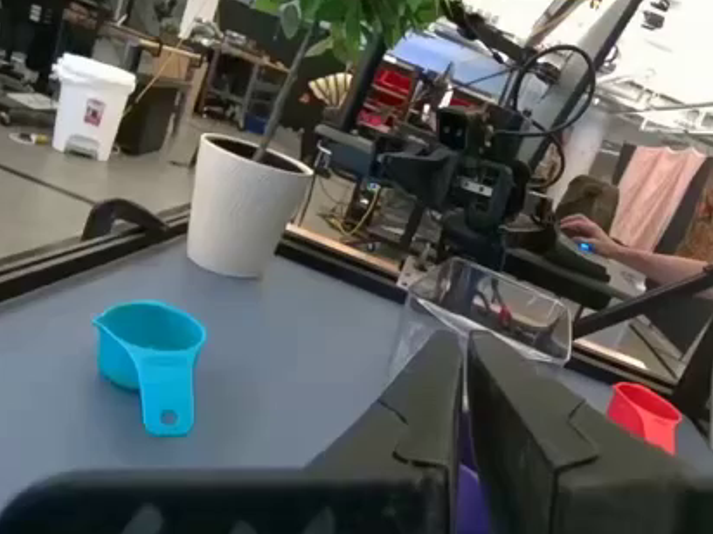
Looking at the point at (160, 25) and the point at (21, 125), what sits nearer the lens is the point at (21, 125).
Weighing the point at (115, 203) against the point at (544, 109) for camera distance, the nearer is the point at (115, 203).
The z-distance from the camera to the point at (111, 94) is 3.932 meters.
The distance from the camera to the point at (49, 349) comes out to 0.436 meters.
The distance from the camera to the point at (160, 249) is 0.678 meters.
